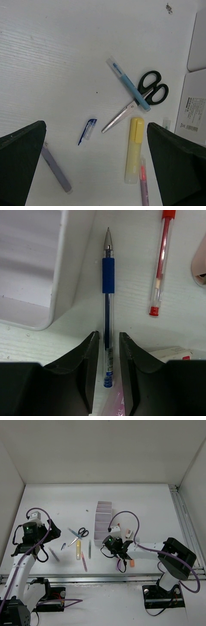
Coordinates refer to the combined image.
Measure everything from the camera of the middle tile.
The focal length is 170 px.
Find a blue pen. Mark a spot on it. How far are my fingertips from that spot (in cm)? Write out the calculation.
Where the fingertips would meet: pixel (108, 335), depth ≈ 14.9 cm
Blue pen: pixel (108, 296), depth ≈ 14.6 cm
Forward = object depth - fingertip depth = 14.6 - 14.9 = -0.3 cm
Right of the fingertips ≈ 0.0 cm
Down from the fingertips ≈ -3.5 cm
Total distance = √(forward² + right² + down²) = √((-0.3)² + 0.0² + (-3.5)²) = 3.5 cm
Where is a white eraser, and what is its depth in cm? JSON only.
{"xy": [170, 353], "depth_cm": 14.3}
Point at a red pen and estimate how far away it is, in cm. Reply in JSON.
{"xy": [162, 261], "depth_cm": 14.8}
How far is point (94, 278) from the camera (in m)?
0.146
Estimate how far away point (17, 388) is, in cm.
3.1
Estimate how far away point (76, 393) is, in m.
0.063
